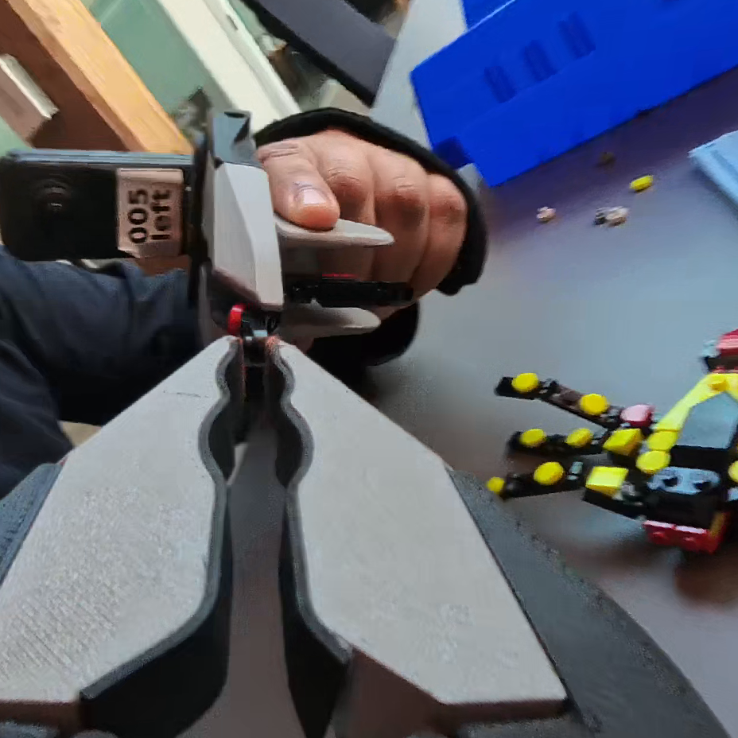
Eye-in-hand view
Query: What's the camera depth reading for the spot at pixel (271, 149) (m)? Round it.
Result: About 0.23m
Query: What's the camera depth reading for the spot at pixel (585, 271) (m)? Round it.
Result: About 0.34m
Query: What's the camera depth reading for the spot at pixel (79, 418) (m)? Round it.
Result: About 0.46m
